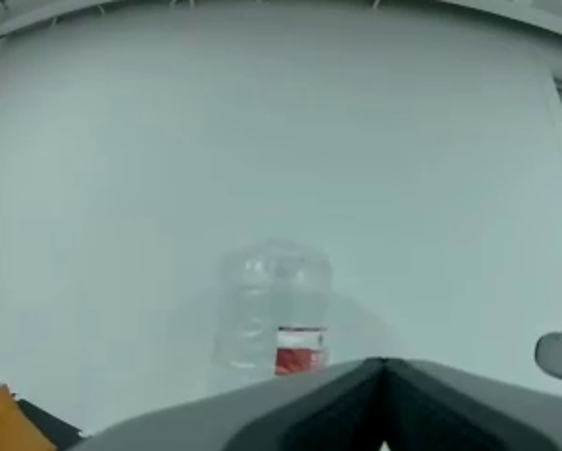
Q1. Give me the range from the camera to the surface at (514, 332). Reply in plain English.
A1. Approximately 67.9 centimeters.

Q2. Which of these two is further from the camera: the surface at (501, 74), the bottle at (276, 301)? Reply in plain English.
A2. The surface at (501, 74) is further away.

Q3. Report the point-to-point distance between the bottle at (276, 301) and the surface at (181, 303). Reply in plain English.
A3. It's about 45.2 centimeters.

Q4. What's the depth of the surface at (385, 405) in this frame? Reply in plain English.
A4. Depth: 9.5 centimeters.

Q5. Camera-to-surface at (355, 238) range? Reply in plain English.
A5. It's about 88.6 centimeters away.

Q6. Guess how far the surface at (524, 141) is from the lens. Reply in plain English.
A6. The depth is 86.1 centimeters.

Q7. i need the depth for the surface at (434, 120)
Reply in plain English.
A7. 96.4 centimeters or so.

